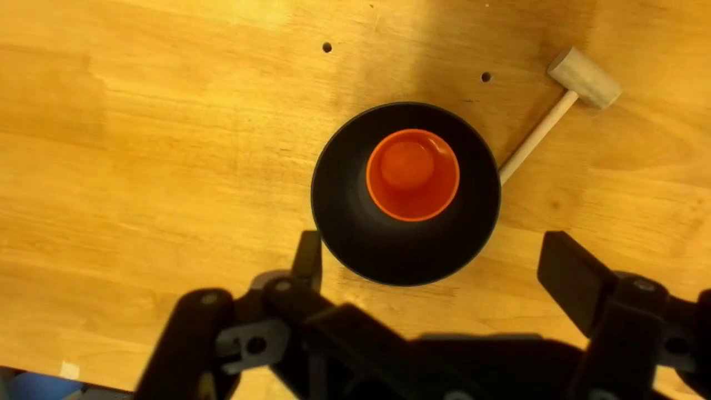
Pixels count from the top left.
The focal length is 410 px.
Along the camera's viewing axis, the pale wooden mallet at column 586, row 77 is 14.5 inches out.
The actual distance between the black bowl at column 388, row 250 and the pale wooden mallet at column 586, row 77 is close to 9.7 inches.
Looking through the camera, the orange cup at column 407, row 166 is about 16.8 inches away.
Width-wise, the orange cup at column 407, row 166 comes in at 3.6 inches.
In this image, the depth of the black bowl at column 388, row 250 is roughly 16.9 inches.
Side to side, the width of the black bowl at column 388, row 250 is about 6.8 inches.
